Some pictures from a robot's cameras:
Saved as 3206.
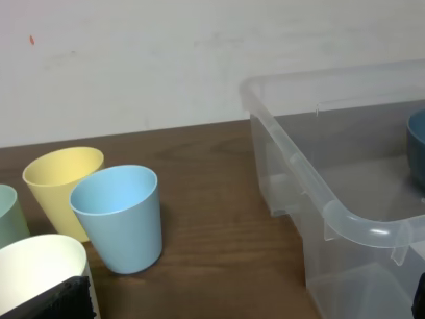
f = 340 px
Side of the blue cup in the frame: left.
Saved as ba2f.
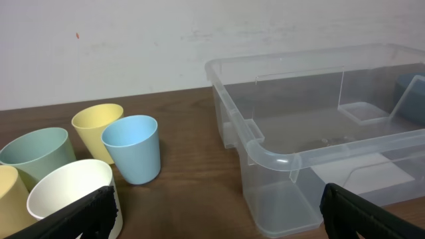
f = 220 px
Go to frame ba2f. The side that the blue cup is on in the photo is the left.
